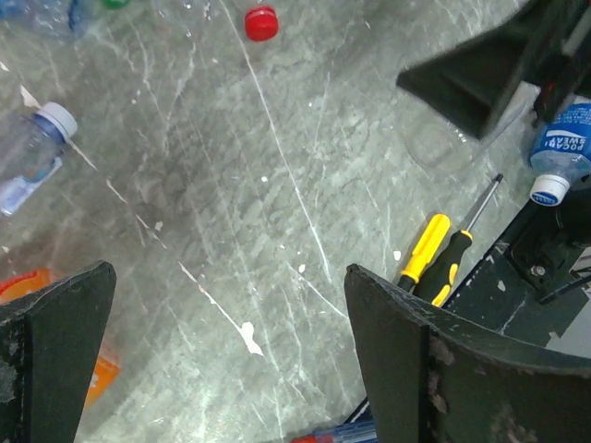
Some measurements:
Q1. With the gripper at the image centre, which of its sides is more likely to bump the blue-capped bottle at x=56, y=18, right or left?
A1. left

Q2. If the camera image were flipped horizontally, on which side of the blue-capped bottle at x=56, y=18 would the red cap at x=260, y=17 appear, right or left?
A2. left

